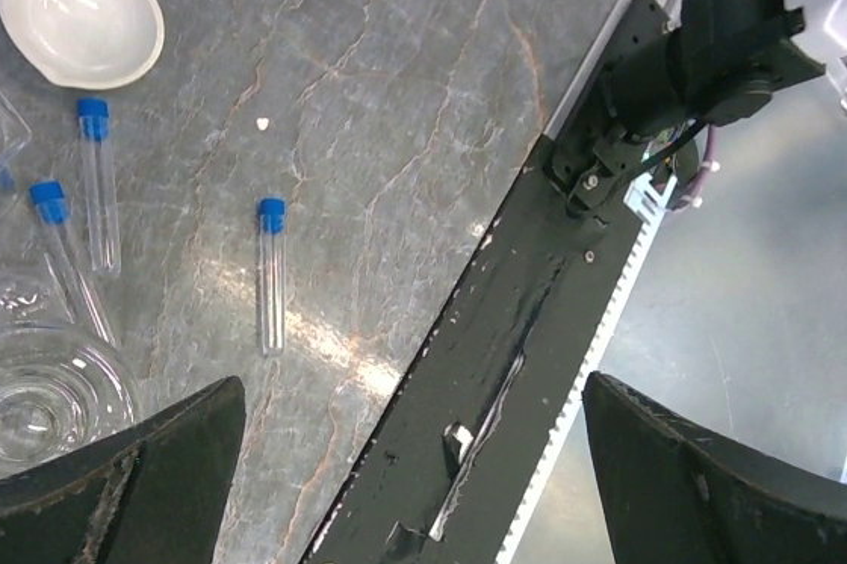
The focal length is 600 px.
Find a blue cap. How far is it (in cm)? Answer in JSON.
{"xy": [46, 194], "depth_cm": 26.6}
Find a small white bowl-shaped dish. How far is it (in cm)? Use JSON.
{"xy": [80, 15], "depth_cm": 27.2}
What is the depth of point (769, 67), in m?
0.336
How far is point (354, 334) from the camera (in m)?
0.344
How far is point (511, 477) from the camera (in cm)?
38.8
